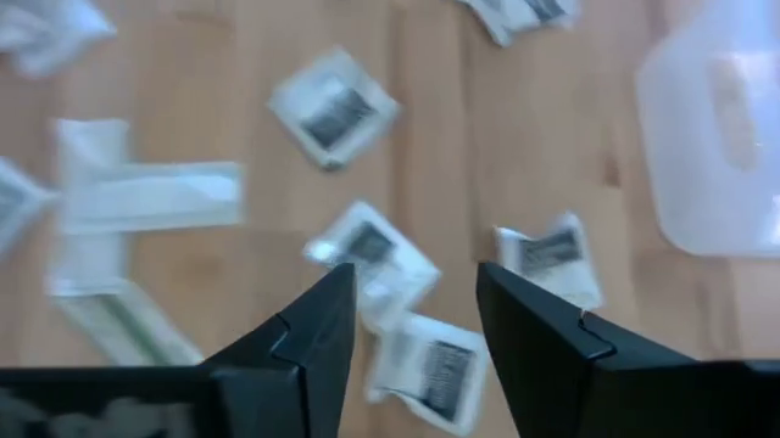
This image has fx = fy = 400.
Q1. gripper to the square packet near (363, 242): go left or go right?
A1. With the gripper as reference, the square packet near (363, 242) sits to the left.

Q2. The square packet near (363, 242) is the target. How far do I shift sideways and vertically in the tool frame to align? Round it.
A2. Aligning the claw with the square packet near (363, 242) in gripper coordinates takes 2 cm left and 3 cm down.

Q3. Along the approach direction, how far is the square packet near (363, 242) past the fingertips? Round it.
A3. Only counting the approach direction, the square packet near (363, 242) is forward of the fingertip plane by 9 cm.

